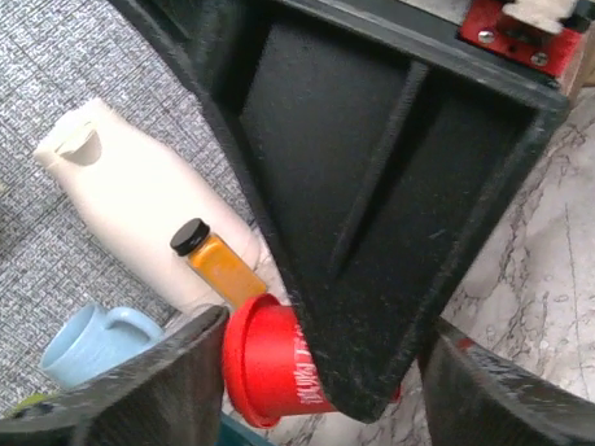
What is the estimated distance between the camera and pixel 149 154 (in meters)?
0.547

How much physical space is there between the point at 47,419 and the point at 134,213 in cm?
48.3

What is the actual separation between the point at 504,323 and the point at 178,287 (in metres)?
0.362

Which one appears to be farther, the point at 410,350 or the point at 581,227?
the point at 581,227

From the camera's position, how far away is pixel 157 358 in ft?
0.332

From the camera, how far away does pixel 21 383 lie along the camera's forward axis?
61.9 cm

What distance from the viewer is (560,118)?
0.079 m

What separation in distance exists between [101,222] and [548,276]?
16.73 inches

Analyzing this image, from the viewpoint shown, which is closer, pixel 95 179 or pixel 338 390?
pixel 338 390

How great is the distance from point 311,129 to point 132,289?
0.636 metres

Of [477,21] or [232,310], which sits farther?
[232,310]

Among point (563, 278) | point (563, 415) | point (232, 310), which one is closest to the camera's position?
point (563, 415)

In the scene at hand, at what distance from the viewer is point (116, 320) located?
0.547m

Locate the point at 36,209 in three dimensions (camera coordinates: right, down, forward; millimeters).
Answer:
(-311, -15, 625)

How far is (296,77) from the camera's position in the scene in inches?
3.94

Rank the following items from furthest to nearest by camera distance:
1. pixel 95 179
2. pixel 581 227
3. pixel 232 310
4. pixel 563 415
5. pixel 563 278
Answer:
pixel 232 310, pixel 95 179, pixel 581 227, pixel 563 278, pixel 563 415

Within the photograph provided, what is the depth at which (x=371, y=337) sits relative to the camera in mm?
108

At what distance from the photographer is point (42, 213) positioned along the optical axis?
0.628m

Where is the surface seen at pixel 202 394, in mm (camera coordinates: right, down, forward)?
(-21, 38, 112)

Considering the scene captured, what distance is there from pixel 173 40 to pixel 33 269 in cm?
61.2

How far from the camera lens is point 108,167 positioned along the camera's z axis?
52.0cm

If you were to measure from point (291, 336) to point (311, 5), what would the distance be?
2.97 inches

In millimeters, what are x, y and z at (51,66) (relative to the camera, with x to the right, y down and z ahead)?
(-288, -182, 622)
